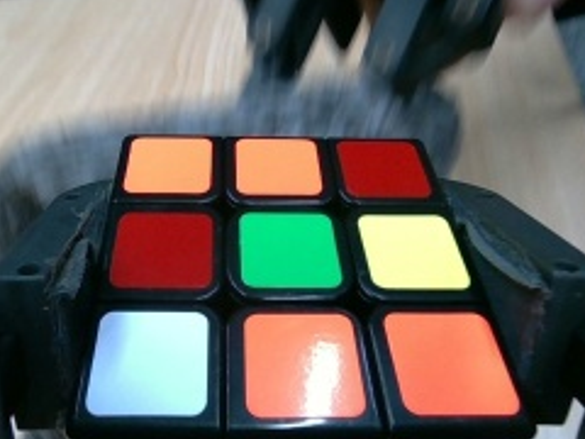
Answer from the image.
> Depth reading at the cube at (288, 293)?
Along the camera's viewing axis, the cube at (288, 293) is 7.9 centimetres out.
> Calculate the distance from the cube at (288, 293) to the spot at pixel (157, 15).
The vector from the cube at (288, 293) to the spot at pixel (157, 15) has a length of 39.9 centimetres.
> Say the depth of the spot at pixel (405, 264).
The scene depth at the spot at pixel (405, 264) is 8.5 centimetres.
> The spot at pixel (452, 428) from the spot at pixel (147, 267), distance?
The vector from the spot at pixel (452, 428) to the spot at pixel (147, 267) has a length of 4.8 centimetres.
> Which is the far one, the spot at pixel (452, 428) or the spot at pixel (157, 15)?
Of the spot at pixel (452, 428) and the spot at pixel (157, 15), the one with the larger depth is the spot at pixel (157, 15).
